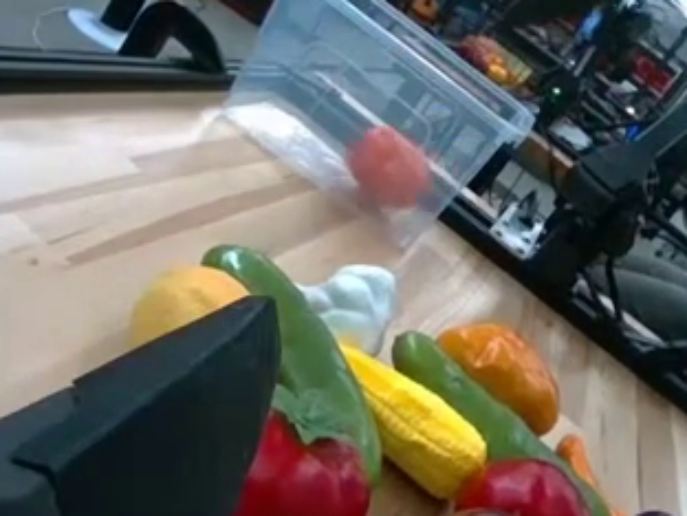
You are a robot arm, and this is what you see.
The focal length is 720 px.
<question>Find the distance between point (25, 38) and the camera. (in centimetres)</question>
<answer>271.1 cm.</answer>
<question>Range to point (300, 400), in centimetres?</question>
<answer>28.7 cm.</answer>
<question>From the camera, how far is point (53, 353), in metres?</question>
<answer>0.340 m.</answer>
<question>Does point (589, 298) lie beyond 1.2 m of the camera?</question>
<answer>Nope.</answer>
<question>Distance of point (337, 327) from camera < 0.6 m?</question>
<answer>Yep.</answer>
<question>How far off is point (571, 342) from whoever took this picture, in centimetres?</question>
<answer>70.1 cm.</answer>
